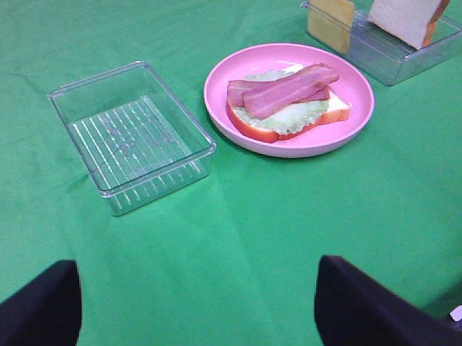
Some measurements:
how far is the plate at (x=323, y=139) off the gripper centerline, left or right?
0.160 metres to the right
Is the fingertip distance to the bacon strip at (x=265, y=99) shorter than 0.8 metres?
Yes
In the approach direction, what's the distance between the fingertips and the plate at (x=323, y=139)?
Approximately 0.376 metres
